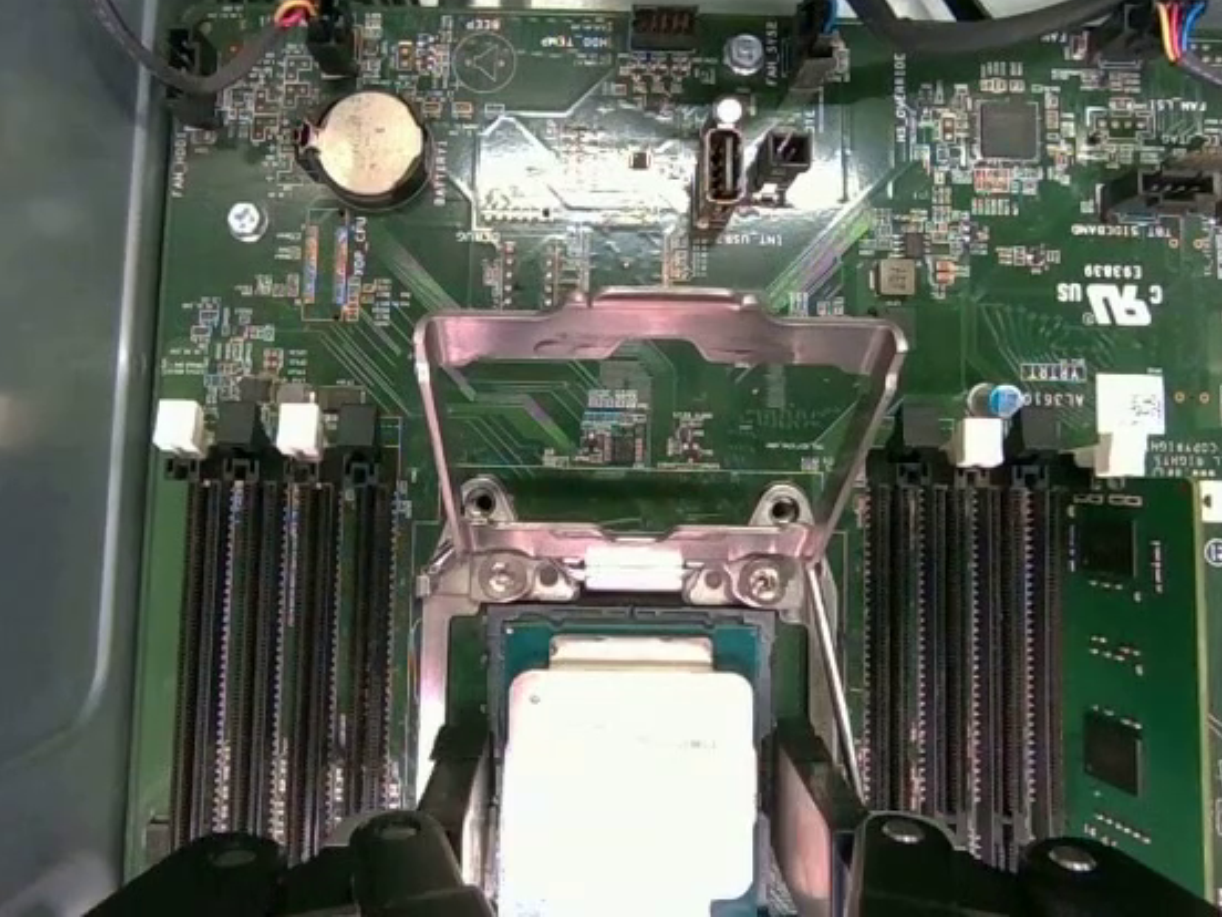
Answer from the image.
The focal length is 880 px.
Find the true width of the chip near 1010,125. Roughly is fine.

~0.01 metres

Estimate how far from the lens the chip near 1010,125 is. Roughly is fine.

~0.17 metres

